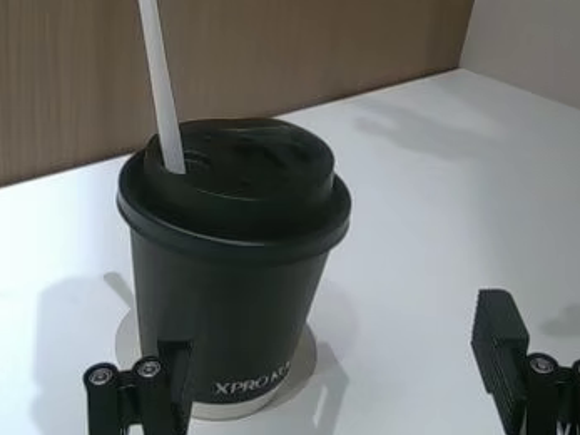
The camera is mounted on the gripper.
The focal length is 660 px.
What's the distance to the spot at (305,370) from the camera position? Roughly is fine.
~294 mm
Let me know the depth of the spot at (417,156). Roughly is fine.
~550 mm
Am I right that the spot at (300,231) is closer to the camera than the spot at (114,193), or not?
yep
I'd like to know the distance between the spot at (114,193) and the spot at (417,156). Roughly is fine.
~254 mm
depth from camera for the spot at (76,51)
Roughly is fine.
~411 mm
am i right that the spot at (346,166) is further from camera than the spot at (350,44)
nope
